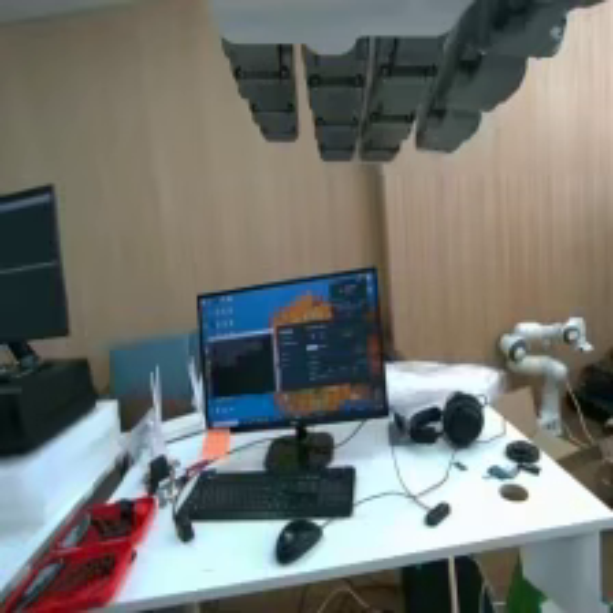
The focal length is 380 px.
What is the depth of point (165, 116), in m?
2.591
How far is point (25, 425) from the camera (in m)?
0.992
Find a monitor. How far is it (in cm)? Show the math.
Location: (299, 354)
Edge pixels: (203, 377), (380, 362)
Size in pixels = sqrt((380 - 203)^2 + (377 - 362)^2) = 178 px
Real size ≈ 53.0 cm
Distance = focal length * real size / size in pixels = 380 * 53.0 / 178 = 113.1 cm
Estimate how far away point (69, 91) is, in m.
2.551
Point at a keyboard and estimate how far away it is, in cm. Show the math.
Location: (329, 493)
Edge pixels: (187, 498), (351, 492)
Size in pixels = sqrt((351 - 187)^2 + (498 - 492)^2) = 164 px
Real size ≈ 43.1 cm
Distance = focal length * real size / size in pixels = 380 * 43.1 / 164 = 99.9 cm
